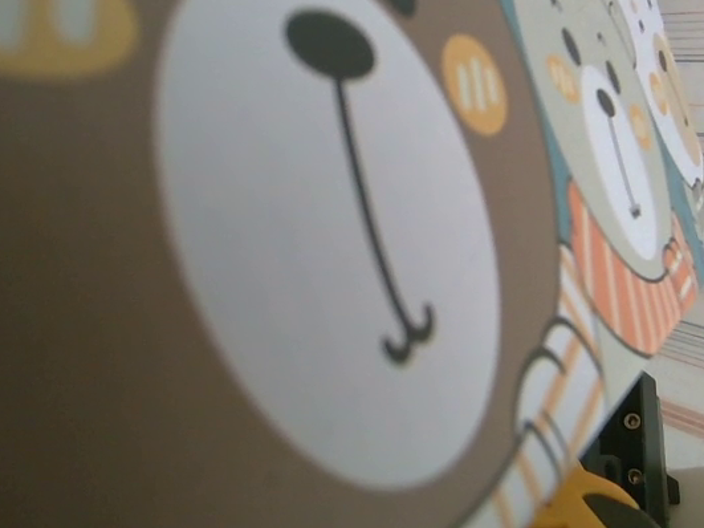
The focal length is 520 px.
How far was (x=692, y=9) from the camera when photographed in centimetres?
53.9

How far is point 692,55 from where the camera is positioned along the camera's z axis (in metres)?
0.548

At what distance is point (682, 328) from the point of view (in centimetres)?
62.0

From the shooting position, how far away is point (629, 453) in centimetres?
15.8

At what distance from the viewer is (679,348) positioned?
62.7 cm

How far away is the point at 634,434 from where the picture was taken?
159 millimetres

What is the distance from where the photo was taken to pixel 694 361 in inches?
24.47

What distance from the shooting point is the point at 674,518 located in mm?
163
